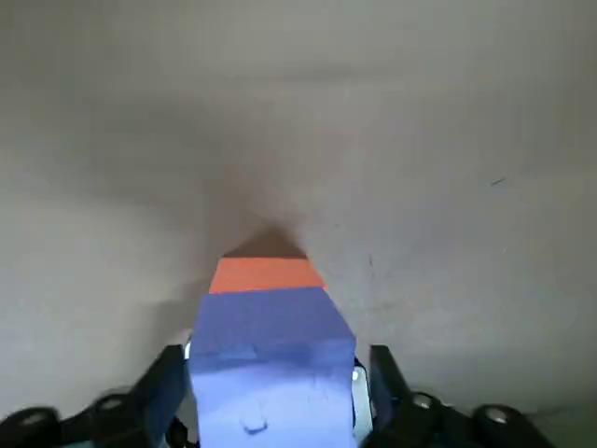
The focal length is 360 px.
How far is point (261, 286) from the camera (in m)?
0.182
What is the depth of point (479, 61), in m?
0.236
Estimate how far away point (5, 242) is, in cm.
22.3
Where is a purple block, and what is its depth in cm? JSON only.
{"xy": [272, 358], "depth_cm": 11.6}
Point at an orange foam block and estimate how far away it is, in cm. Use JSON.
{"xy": [237, 274], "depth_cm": 20.1}
